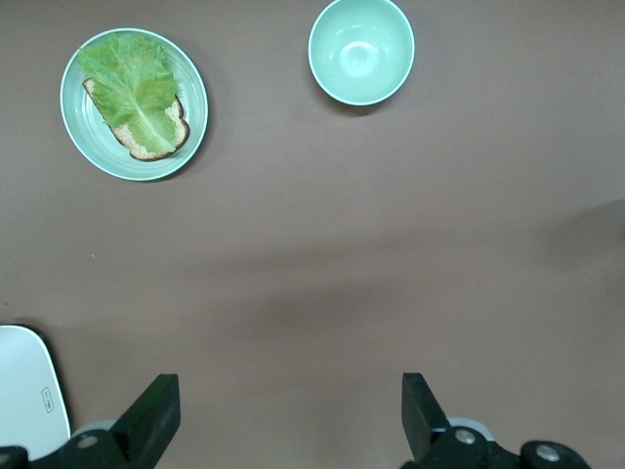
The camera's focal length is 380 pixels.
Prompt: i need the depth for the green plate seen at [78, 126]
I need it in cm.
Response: 52.3 cm

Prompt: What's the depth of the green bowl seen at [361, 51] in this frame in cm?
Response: 51.5 cm

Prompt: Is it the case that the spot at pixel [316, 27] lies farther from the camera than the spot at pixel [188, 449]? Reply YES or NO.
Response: NO

